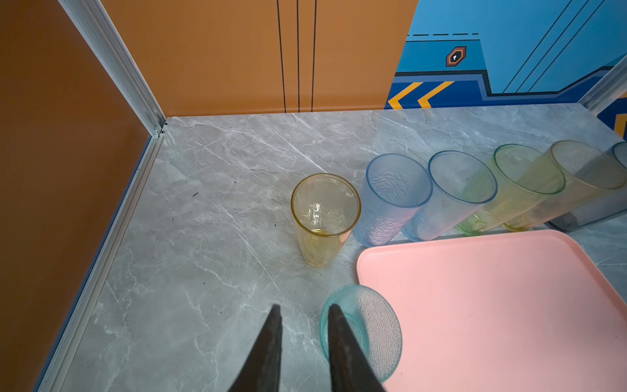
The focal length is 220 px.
<question>Depth to the point at 81,351, please. Use cm.</question>
<answer>From the look of it, the point at 81,351 is 29.3cm from the camera.</answer>
<question>Which is farther away in this picture, the point at 487,374 or the point at 420,131?</question>
<answer>In this photo, of the point at 487,374 and the point at 420,131, the more distant one is the point at 420,131.</answer>
<question>Find the depth of the point at 195,366. Use cm.</question>
<answer>From the viewpoint of this photo, the point at 195,366 is 28.5cm away.</answer>
<question>Distance of the point at 377,352 from the lens? Use cm.</question>
<answer>The distance between the camera and the point at 377,352 comes out to 20.3cm.</answer>
<question>please estimate depth for the point at 75,214
Use cm.</question>
<answer>From the viewpoint of this photo, the point at 75,214 is 36.5cm away.</answer>
<question>How much distance lies between the point at 176,152 and the point at 195,366, point to point? Use cm.</question>
<answer>The vector from the point at 176,152 to the point at 195,366 has a length of 38.9cm.</answer>
<question>How far into the scene is the point at 176,152, counting from the camera? Use cm.</question>
<answer>Looking through the camera, the point at 176,152 is about 49.0cm away.</answer>
